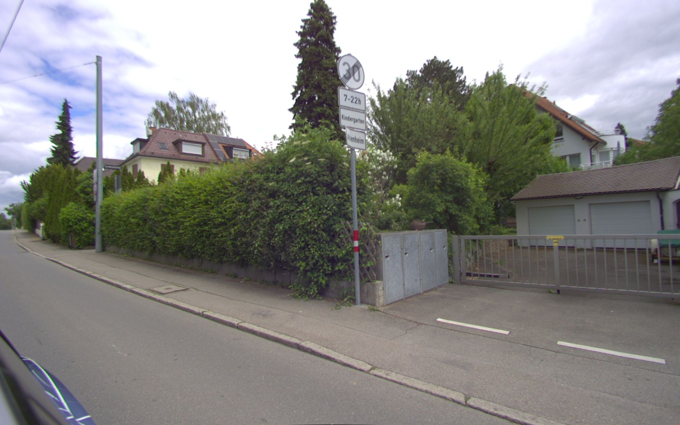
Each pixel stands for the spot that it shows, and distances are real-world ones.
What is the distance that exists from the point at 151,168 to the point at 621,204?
119 feet

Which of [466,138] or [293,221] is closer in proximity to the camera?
[293,221]

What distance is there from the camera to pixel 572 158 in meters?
27.7

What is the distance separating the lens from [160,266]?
445 inches

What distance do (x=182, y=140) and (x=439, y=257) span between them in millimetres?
38621

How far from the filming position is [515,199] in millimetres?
18557

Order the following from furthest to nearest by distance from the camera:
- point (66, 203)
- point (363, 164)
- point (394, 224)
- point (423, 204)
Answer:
point (66, 203) > point (423, 204) > point (394, 224) > point (363, 164)

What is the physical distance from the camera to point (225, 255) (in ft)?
29.3

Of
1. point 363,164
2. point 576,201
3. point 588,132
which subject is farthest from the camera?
point 588,132

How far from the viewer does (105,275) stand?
10164 millimetres

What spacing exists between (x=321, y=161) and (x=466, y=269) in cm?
408

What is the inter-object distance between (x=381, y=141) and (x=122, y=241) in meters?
11.9

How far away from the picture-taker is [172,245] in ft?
35.1

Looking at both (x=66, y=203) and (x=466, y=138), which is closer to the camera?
(x=466, y=138)

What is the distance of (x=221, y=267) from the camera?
359 inches

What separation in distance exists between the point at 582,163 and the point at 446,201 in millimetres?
24055

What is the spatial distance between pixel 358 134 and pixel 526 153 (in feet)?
41.9

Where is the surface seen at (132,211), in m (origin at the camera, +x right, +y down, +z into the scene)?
(-7.66, 0.01, 13.36)

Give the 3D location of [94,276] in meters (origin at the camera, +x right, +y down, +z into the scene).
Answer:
(-6.86, 1.81, 10.08)

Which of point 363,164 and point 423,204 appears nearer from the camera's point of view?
point 363,164

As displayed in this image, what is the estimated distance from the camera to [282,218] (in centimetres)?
697

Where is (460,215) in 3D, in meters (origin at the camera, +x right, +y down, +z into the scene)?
(3.49, 0.13, 9.83)

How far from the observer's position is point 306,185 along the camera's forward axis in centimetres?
672
